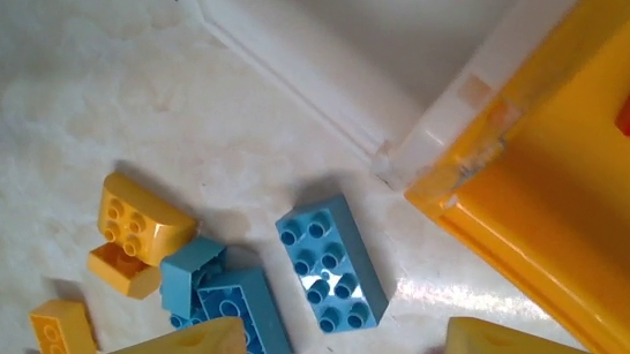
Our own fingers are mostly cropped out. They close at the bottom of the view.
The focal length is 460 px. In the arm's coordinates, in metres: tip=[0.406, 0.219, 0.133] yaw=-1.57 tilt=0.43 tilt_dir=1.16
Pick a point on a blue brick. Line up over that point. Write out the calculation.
Blue brick: at (321, 238)
Where the gripper would land: (427, 213)
Error right in the picture ≈ -0.054 m
Error up in the picture ≈ -0.030 m
Picture right, in the arm's axes = (cos(yaw), sin(yaw)) = (cos(-1.57), sin(-1.57)) = (0.001, -1.000)
Picture up, in the arm's axes = (-sin(yaw), cos(yaw)) = (1.000, 0.001)
Move = error right * picture right + error up * picture up = -0.054 * (0.001, -1.000) + (-0.030) * (1.000, 0.001) = (-0.030, 0.054) m
New position = tip + move = (0.406, 0.219) + (-0.030, 0.054) = (0.376, 0.273) m
Length of the move = sqrt((-0.030)^2 + 0.054^2) = 0.062 m
Lined up to begin with (within 0.02 m)? 0.062 >= 0.02, so no
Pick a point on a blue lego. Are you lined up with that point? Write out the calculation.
Blue lego: at (197, 261)
Where the gripper would land: (427, 213)
Error right in the picture ≈ -0.128 m
Error up in the picture ≈ -0.057 m
Picture right, in the arm's axes = (cos(yaw), sin(yaw)) = (cos(-1.57), sin(-1.57)) = (0.001, -1.000)
Picture up, in the arm's axes = (-sin(yaw), cos(yaw)) = (1.000, 0.001)
Move = error right * picture right + error up * picture up = -0.128 * (0.001, -1.000) + (-0.057) * (1.000, 0.001) = (-0.057, 0.128) m
New position = tip + move = (0.406, 0.219) + (-0.057, 0.128) = (0.349, 0.347) m
Length of the move = sqrt((-0.057)^2 + 0.128^2) = 0.140 m
Lined up (within 0.02 m)? 0.140 >= 0.02, so no
